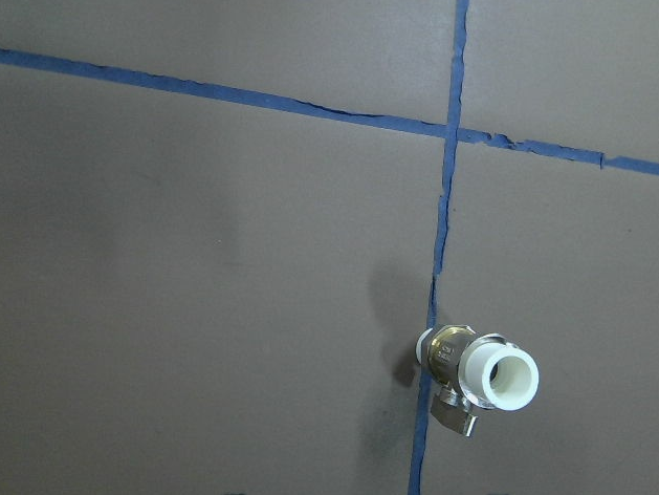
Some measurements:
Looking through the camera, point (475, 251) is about 35.6 cm away.
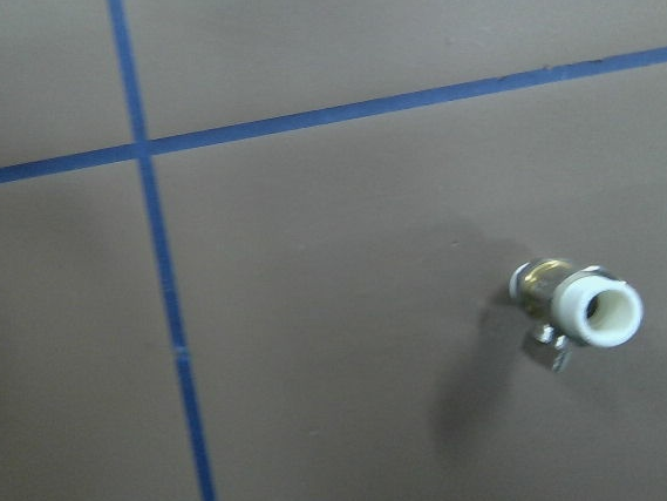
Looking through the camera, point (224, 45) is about 34.8 cm away.
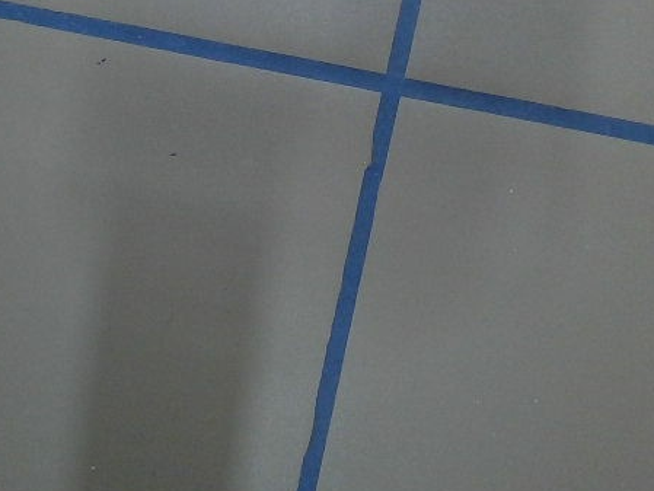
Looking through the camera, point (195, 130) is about 36.2 cm away.
